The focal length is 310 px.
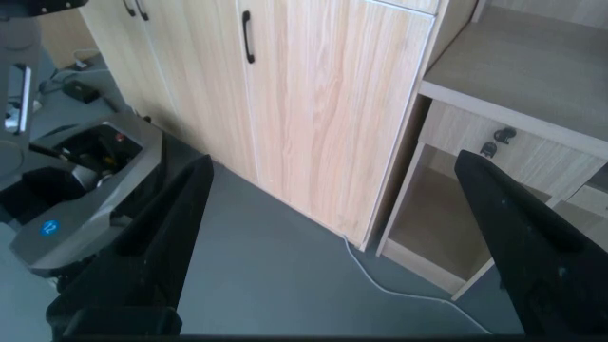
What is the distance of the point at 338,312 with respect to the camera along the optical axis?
3.241ft

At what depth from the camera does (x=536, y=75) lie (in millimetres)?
605

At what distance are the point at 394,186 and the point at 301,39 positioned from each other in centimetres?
47.3

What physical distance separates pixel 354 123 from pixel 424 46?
9.39 inches

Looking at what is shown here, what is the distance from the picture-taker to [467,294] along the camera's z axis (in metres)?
1.02

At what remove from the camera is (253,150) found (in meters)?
1.05

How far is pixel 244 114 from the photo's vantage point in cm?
95.1

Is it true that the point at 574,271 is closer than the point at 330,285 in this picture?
Yes

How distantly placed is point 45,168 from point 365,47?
100.7 cm

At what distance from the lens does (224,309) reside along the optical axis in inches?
38.76

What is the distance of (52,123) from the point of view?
1.43 meters

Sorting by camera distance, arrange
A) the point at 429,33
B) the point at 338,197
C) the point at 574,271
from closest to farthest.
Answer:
the point at 574,271 < the point at 429,33 < the point at 338,197

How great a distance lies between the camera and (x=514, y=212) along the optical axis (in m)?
0.09

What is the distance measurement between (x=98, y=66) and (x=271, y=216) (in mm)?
1367

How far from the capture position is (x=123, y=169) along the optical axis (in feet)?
3.36

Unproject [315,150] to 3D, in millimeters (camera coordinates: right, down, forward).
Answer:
(32, -82, 874)

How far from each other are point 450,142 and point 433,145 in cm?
3.5

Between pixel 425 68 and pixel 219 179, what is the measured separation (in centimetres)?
94.1

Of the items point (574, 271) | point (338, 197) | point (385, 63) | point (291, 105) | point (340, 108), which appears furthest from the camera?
point (338, 197)

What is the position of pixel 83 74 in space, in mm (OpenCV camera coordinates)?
(-1197, -571, 1657)

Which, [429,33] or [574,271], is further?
[429,33]

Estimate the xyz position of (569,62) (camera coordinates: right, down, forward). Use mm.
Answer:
(547, -245, 636)

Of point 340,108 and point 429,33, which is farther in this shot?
point 340,108
